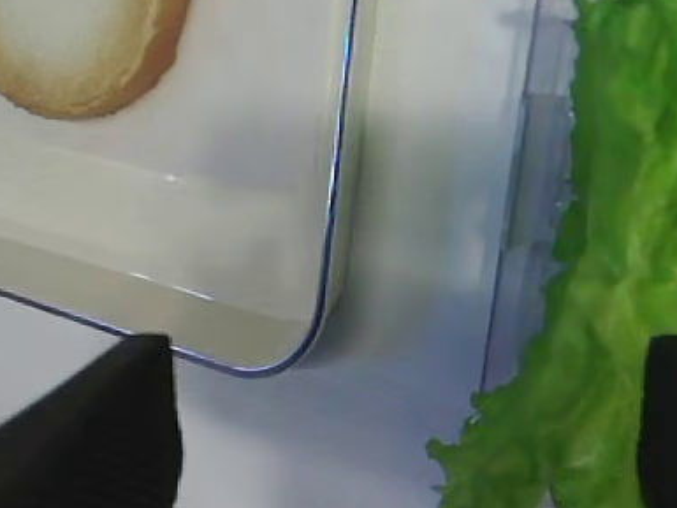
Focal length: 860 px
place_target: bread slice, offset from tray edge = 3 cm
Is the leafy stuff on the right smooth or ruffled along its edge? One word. Ruffled
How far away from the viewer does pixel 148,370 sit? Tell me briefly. Looking through the camera, pixel 148,370 is about 11.1 cm away.
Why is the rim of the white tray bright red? The rim isn't red, it's dark blue.
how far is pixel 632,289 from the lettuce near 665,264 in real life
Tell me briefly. The Euclidean distance from the lettuce near 665,264 to pixel 632,289 measures 0.7 cm.
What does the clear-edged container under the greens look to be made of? It looks like clear plastic.
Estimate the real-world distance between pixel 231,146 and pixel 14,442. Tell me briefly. Straight-line distance, pixel 231,146 to pixel 14,442: 19.3 cm.
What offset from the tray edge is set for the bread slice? The offset is set to 3 cm.
